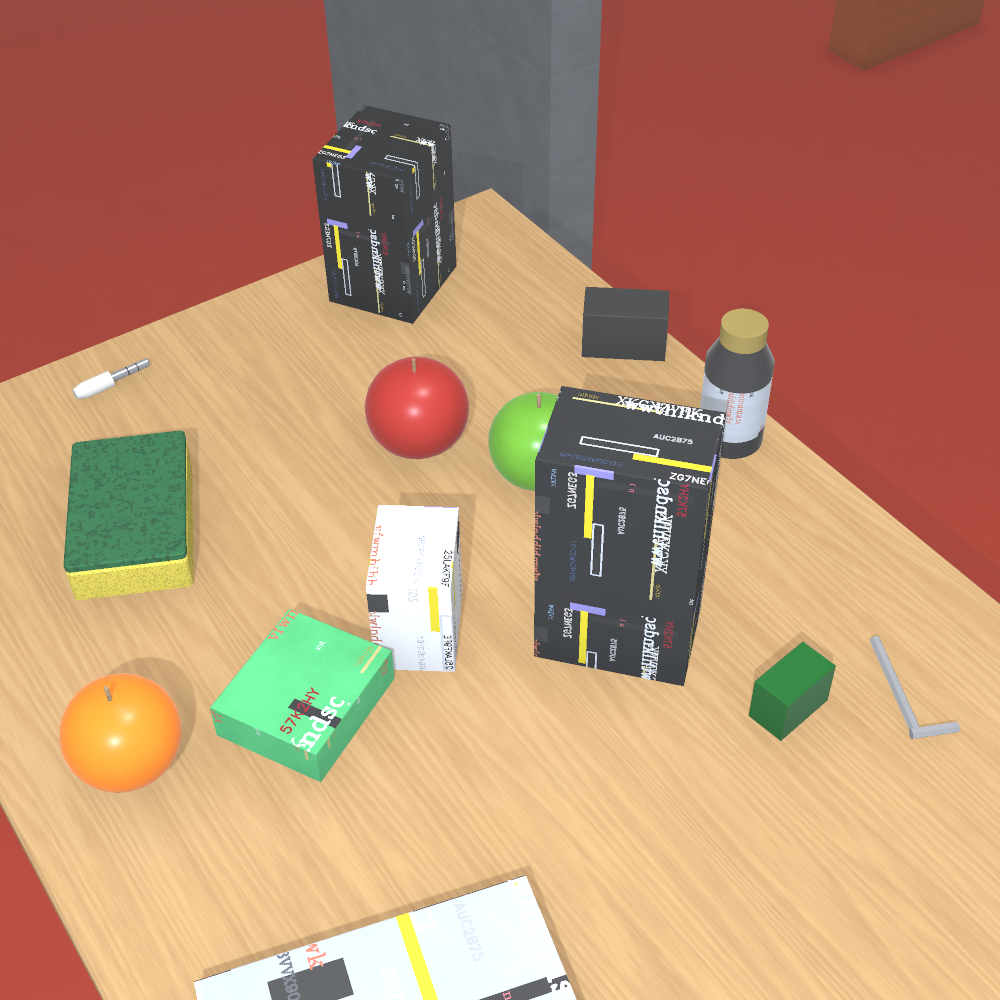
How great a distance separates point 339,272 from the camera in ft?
3.583

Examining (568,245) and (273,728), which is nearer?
(273,728)

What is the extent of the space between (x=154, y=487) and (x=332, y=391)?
16.5 centimetres

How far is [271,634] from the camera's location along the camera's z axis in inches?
33.63

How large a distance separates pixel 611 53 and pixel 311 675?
8.598 ft

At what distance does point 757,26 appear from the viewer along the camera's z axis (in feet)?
10.745

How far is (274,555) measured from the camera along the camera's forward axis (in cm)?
93.5

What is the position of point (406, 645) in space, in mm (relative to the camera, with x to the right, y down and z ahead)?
(-54, 84, 852)

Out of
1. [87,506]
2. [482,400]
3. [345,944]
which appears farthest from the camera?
[482,400]

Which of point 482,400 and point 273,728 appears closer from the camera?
point 273,728

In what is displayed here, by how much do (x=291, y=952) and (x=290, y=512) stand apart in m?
0.322

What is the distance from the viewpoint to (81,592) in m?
0.904

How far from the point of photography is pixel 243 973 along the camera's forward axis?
717mm

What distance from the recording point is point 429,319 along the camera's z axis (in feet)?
3.614

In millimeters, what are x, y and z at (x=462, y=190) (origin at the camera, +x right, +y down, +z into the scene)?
(-60, -494, 2348)

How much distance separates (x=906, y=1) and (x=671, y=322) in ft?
3.476

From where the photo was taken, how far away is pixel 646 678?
86.2 centimetres

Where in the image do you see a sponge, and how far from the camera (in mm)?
(129, 516), 916 mm
